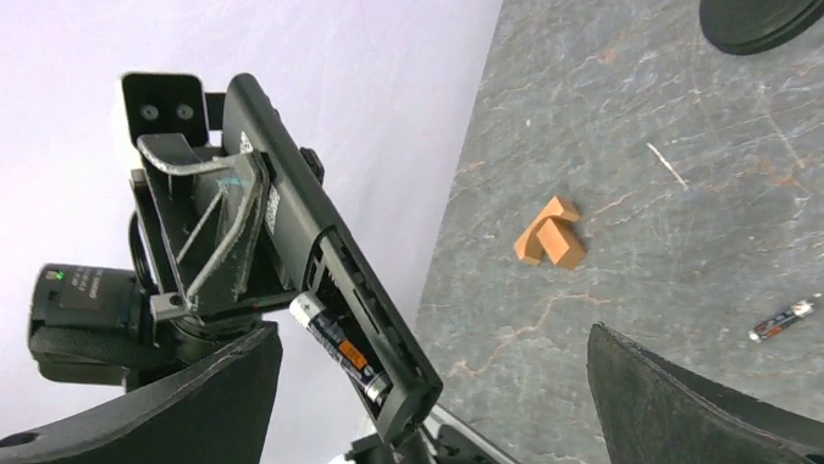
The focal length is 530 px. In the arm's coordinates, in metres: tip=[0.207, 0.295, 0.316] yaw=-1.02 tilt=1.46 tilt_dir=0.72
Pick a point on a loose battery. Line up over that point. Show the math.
Loose battery: at (781, 318)
Spot straight below the gripper: (432, 339)
Gap right in the image ≈ -0.032 m (measured in the arm's xy plane; from this camera angle, the point appears right of the landing spot)
Gap up in the image ≈ 0.085 m
Image right, in the arm's axes = (cos(yaw), sin(yaw)) = (cos(-1.02), sin(-1.02)) = (0.523, -0.852)
Image up, in the arm's axes = (-sin(yaw), cos(yaw)) = (0.852, 0.523)
Move = gap right × image right + gap up × image up = -0.032 × (0.523, -0.852) + 0.085 × (0.852, 0.523) = (0.056, 0.072) m
New position = tip + move = (0.207, 0.295) + (0.056, 0.072) = (0.263, 0.367) m
Distance to move = √(0.056² + 0.072²) = 0.091 m
Lined up already (within 0.02 m)? 0.091 ≥ 0.02, so no
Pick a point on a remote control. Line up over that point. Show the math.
Remote control: at (326, 254)
Spot straight below the gripper: (432, 339)
Gap right in the image ≈ -0.020 m
Gap up in the image ≈ 0.029 m
Image right, in the arm's axes = (cos(yaw), sin(yaw)) = (cos(-1.02), sin(-1.02)) = (0.523, -0.852)
Image up, in the arm's axes = (-sin(yaw), cos(yaw)) = (0.852, 0.523)
Move = gap right × image right + gap up × image up = -0.020 × (0.523, -0.852) + 0.029 × (0.852, 0.523) = (0.014, 0.032) m
New position = tip + move = (0.207, 0.295) + (0.014, 0.032) = (0.221, 0.327) m
Distance to move = √(0.014² + 0.032²) = 0.035 m
Lined up already (within 0.02 m)? 0.035 ≥ 0.02, so no
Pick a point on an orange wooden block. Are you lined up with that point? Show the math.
Orange wooden block: at (549, 232)
Spot straight below the gripper: (432, 339)
Gap right in the image ≈ -0.205 m (measured in the arm's xy plane; from this camera angle, the point appears right of the landing spot)
Gap up in the image ≈ 0.237 m
Image right, in the arm's axes = (cos(yaw), sin(yaw)) = (cos(-1.02), sin(-1.02)) = (0.523, -0.852)
Image up, in the arm's axes = (-sin(yaw), cos(yaw)) = (0.852, 0.523)
Move = gap right × image right + gap up × image up = -0.205 × (0.523, -0.852) + 0.237 × (0.852, 0.523) = (0.095, 0.299) m
New position = tip + move = (0.207, 0.295) + (0.095, 0.299) = (0.302, 0.594) m
Distance to move = √(0.095² + 0.299²) = 0.314 m
Lined up (within 0.02 m)? 0.314 ≥ 0.02, so no
